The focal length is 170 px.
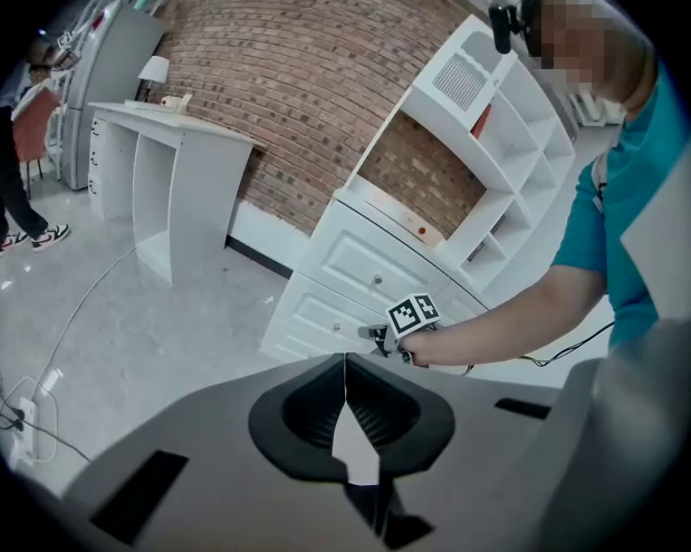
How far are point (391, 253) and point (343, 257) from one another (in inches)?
4.71

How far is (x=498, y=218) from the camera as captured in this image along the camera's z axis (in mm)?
658

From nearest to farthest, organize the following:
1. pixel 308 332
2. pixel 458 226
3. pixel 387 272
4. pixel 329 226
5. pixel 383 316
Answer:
pixel 329 226
pixel 387 272
pixel 383 316
pixel 308 332
pixel 458 226

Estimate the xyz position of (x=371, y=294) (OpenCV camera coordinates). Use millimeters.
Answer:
(74, 55, 478)

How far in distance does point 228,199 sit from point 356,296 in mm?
898

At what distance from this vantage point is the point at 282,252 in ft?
3.708

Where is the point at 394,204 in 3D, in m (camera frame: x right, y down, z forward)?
(0.178, -0.259, 0.572)

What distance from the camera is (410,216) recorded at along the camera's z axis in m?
0.576

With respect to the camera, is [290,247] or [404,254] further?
[290,247]

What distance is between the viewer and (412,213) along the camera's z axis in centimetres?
57.6

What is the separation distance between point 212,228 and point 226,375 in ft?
2.494

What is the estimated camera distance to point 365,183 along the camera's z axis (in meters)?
0.822

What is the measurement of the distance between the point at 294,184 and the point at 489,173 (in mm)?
1088

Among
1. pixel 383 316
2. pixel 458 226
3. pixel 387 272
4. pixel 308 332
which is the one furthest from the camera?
pixel 458 226

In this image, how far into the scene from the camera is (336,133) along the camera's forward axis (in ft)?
2.507

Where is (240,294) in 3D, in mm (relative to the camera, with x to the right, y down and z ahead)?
(-602, 110, 876)

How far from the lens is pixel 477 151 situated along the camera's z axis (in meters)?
0.550

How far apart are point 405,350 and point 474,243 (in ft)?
2.552

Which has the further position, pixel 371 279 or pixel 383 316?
pixel 383 316

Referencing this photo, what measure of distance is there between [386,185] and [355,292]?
74.8 centimetres

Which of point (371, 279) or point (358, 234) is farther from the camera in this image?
point (371, 279)

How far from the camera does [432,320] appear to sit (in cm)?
28.7

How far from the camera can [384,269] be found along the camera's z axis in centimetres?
43.2
